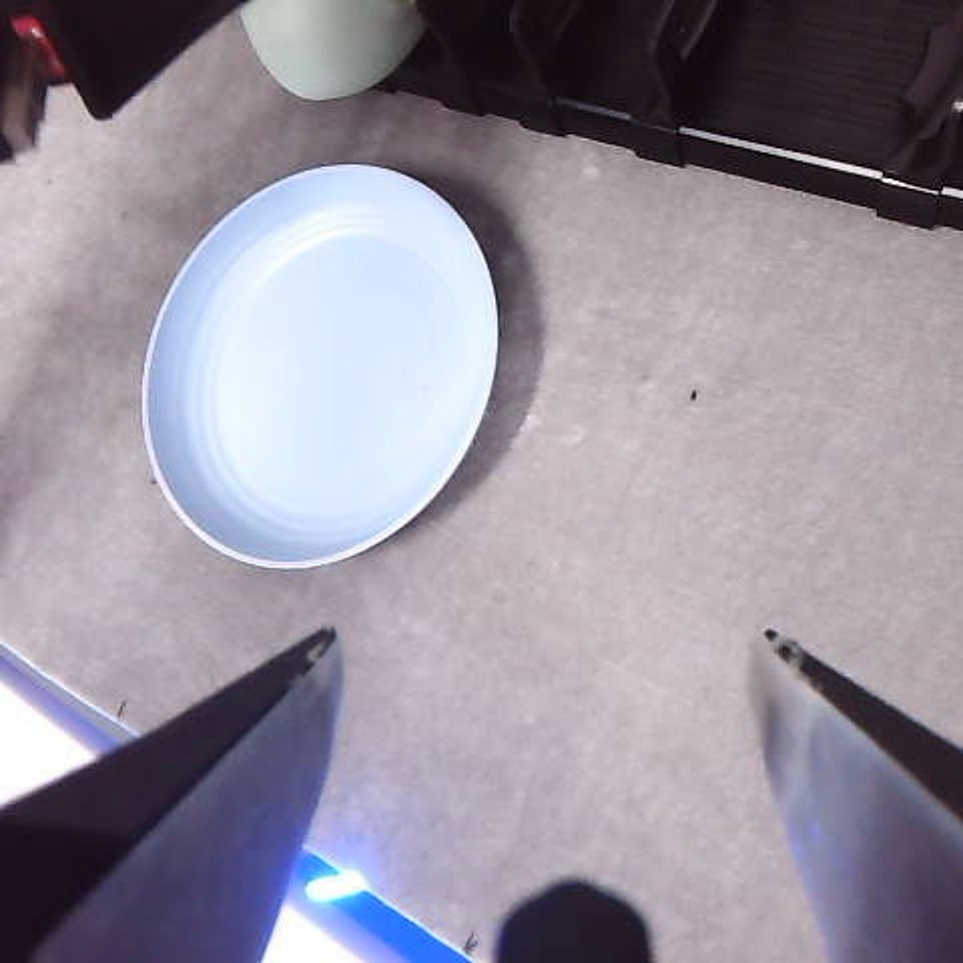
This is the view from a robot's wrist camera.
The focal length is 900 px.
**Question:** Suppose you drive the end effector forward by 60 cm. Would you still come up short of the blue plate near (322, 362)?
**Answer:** no

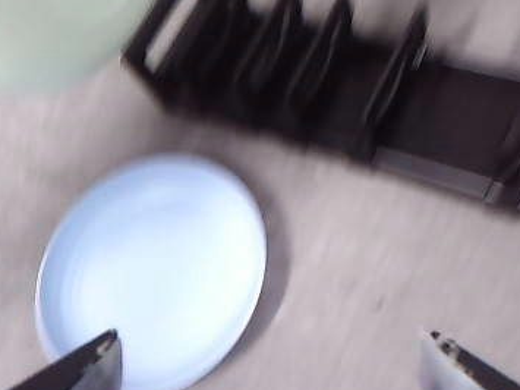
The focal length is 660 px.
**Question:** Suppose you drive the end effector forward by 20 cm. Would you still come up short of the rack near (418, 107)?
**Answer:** yes

